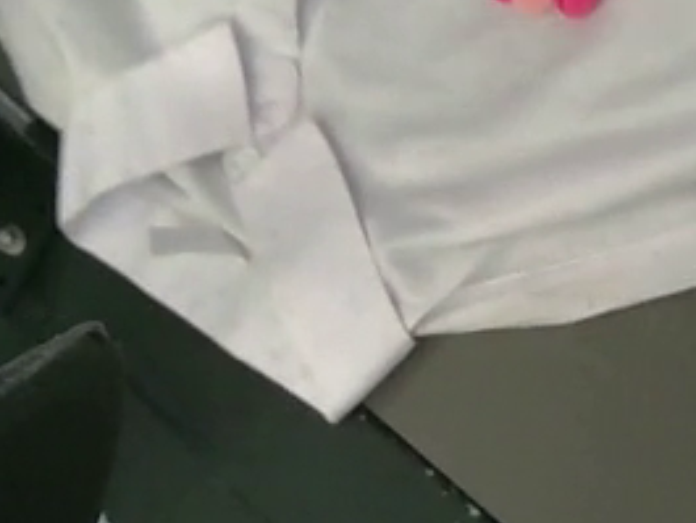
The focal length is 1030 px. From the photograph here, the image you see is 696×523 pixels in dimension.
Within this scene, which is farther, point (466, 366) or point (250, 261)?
point (250, 261)

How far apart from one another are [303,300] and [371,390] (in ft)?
0.14

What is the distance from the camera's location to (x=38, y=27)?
45.8cm

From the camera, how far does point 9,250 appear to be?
19.31 inches

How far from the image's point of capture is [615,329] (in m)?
0.35

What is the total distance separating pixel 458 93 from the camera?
1.255ft

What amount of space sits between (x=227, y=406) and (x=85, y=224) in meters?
0.10

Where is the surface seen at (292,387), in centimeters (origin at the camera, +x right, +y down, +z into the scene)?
(-2.1, 4.9, 41.5)

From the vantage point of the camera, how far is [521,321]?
0.37 metres

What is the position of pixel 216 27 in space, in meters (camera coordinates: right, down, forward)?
(-0.053, -0.095, 0.421)

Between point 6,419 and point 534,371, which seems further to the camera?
point 534,371

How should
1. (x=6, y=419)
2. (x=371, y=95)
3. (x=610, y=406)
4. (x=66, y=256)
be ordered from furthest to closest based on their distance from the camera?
(x=66, y=256)
(x=371, y=95)
(x=610, y=406)
(x=6, y=419)

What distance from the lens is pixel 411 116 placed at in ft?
1.29

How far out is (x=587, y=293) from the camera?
0.36 m

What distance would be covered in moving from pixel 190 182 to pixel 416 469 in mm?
148

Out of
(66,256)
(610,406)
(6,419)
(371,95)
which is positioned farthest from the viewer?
(66,256)

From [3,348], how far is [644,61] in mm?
322

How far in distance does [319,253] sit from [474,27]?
10.4cm

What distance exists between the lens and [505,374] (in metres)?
0.38

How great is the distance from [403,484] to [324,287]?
0.263 feet

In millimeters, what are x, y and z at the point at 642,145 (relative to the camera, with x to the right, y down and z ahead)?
(99, -39, 336)

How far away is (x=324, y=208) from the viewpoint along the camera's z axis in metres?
0.40

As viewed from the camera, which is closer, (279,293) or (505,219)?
(505,219)
